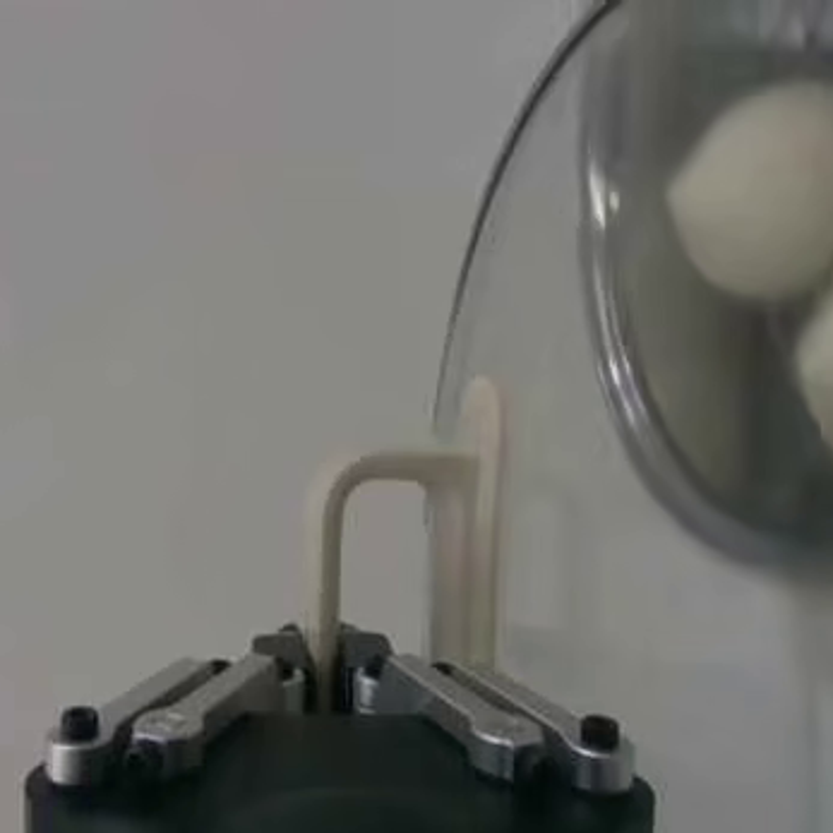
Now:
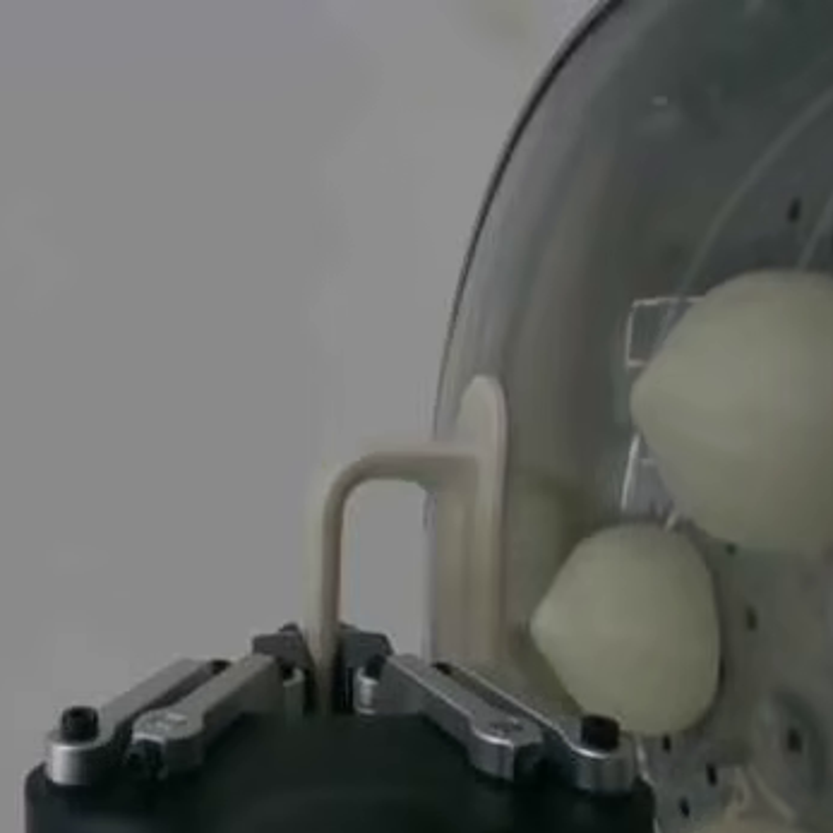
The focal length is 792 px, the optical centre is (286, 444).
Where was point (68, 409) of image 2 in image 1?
[188, 185]
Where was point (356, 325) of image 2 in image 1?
[463, 86]
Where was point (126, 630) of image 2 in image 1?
[249, 396]
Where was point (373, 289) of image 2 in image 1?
[479, 49]
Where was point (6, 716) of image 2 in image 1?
[138, 483]
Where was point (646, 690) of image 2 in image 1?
[802, 229]
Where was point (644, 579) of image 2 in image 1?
[794, 133]
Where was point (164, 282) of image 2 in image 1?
[275, 56]
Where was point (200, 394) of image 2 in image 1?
[313, 164]
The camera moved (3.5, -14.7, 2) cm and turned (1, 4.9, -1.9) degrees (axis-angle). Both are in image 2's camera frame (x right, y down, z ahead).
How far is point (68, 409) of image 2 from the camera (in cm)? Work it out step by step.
Same point in image 1: (188, 185)
Lens distortion: small
Corrected for the turn = (188, 185) rotated by (-1, -4.9, 1.9) degrees = (128, 192)
Disparity in y = 192 - 409 = -217 px
Pixels from centre = 192 - 444 = -252 px
Depth = (focal length * move down - pixels from centre * move ahead) / disparity = (792 * (-14.7) - (-252) * 2) / (-217) = (-11642.4 - (-504)) / (-217) = -11138.4 / (-217) = 51.3 cm
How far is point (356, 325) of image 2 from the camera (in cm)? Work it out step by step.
Same point in image 1: (463, 86)
Lens distortion: small
Corrected for the turn = (463, 86) rotated by (-1, -4.9, 1.9) degrees = (403, 113)
Disparity in y = 113 - 325 = -212 px
Pixels from centre = 113 - 444 = -331 px
Depth = (focal length * move down - pixels from centre * move ahead) / disparity = (792 * (-14.7) - (-331) * 2) / (-212) = (-11642.4 - (-662)) / (-212) = -10980.4 / (-212) = 51.8 cm
